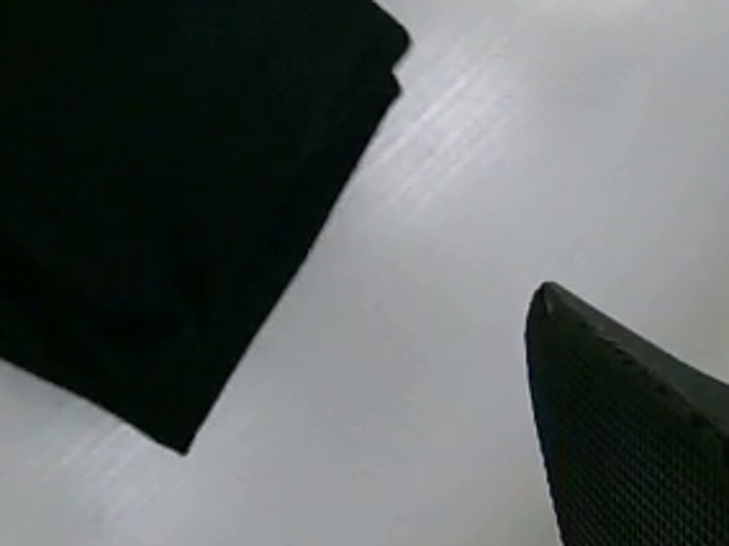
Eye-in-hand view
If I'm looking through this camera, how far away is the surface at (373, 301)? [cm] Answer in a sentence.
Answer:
The surface at (373, 301) lies at roughly 35.7 cm from the camera.
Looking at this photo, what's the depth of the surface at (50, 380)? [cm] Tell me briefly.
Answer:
The surface at (50, 380) is at a depth of 28.4 cm.
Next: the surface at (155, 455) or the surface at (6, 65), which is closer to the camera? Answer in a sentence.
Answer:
The surface at (155, 455) and the surface at (6, 65) differ in depth, and the closer of them is the surface at (6, 65).
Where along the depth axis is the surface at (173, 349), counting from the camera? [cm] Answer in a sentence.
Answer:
The distance from the camera to the surface at (173, 349) comes out to 28.9 cm.
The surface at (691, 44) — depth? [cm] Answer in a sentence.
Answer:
From the viewpoint of this photo, the surface at (691, 44) is 40.5 cm away.
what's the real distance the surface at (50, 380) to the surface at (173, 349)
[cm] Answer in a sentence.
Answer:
The surface at (50, 380) and the surface at (173, 349) sit about 3.6 cm from each other.
